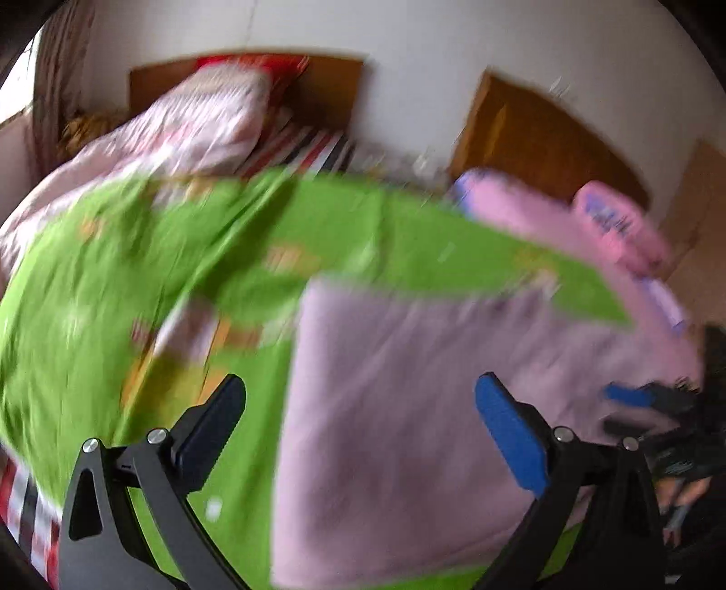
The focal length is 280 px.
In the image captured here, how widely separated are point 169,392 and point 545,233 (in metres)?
1.107

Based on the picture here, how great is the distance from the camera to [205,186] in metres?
0.349

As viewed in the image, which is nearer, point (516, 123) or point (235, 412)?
point (235, 412)

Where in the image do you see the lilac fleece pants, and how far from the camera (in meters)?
[409,409], 0.145 meters

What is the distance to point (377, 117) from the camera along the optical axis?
1.273 meters

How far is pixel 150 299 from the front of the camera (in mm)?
202

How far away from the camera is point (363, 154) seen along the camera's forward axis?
1210mm

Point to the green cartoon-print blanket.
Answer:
(114, 282)

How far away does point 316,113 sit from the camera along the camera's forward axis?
1227 millimetres

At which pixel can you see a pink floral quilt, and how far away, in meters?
(204,118), 0.779 meters

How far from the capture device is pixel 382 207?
16.59 inches

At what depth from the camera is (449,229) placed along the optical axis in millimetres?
426

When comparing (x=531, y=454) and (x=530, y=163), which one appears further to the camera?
(x=530, y=163)

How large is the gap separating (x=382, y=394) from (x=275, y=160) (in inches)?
39.91

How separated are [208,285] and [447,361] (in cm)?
20.6

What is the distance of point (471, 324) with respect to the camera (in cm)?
19.8

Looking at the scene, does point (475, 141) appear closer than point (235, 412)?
No

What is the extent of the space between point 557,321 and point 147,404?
17.20 inches

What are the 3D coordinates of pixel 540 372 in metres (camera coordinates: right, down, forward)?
(0.143, 0.058, 0.189)

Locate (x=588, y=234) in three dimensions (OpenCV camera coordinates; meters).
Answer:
(1.193, -0.344, 1.099)
